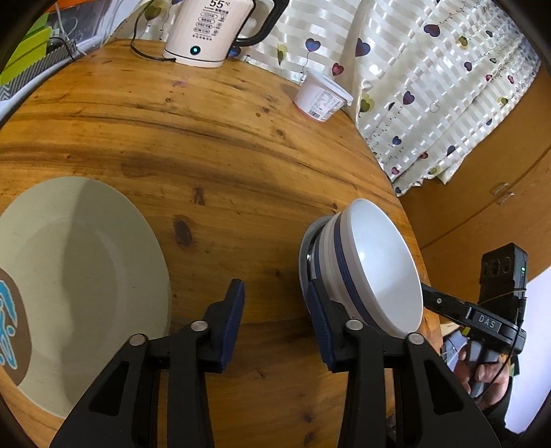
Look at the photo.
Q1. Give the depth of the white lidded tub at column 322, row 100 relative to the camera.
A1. 0.361 meters

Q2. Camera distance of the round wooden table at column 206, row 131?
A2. 0.224 meters

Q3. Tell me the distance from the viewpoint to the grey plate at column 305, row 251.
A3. 0.149 meters

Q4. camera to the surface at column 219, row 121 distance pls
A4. 0.244 meters

